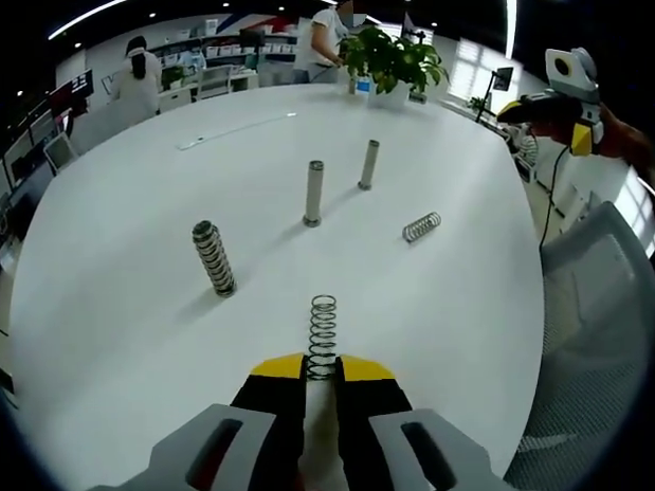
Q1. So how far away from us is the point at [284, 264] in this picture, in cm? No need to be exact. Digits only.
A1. 16

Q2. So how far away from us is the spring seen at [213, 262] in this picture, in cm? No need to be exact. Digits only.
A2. 12

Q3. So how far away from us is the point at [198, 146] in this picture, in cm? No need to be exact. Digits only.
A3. 32

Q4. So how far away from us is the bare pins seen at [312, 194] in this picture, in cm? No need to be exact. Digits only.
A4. 17

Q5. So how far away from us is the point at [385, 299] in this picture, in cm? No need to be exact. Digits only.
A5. 15

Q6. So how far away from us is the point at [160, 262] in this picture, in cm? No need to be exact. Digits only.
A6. 15

